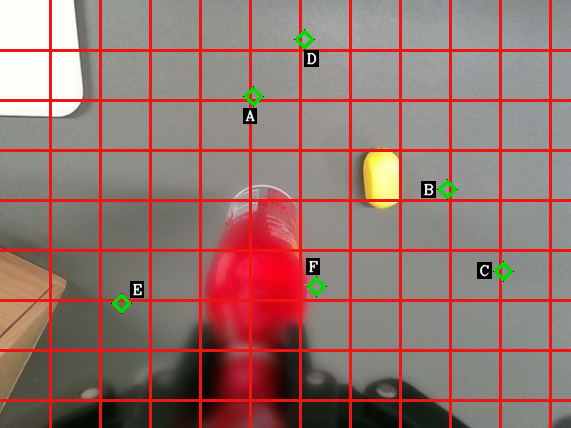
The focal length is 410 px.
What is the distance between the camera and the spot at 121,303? about 60.9 centimeters
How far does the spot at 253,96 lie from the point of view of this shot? about 52.8 centimeters
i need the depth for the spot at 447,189 about 59.3 centimeters
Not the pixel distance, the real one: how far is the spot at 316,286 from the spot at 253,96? about 29.4 centimeters
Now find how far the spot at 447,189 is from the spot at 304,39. about 29.0 centimeters
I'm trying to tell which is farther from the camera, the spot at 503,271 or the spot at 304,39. the spot at 503,271
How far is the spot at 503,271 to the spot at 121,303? about 58.8 centimeters
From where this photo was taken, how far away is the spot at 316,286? about 62.6 centimeters
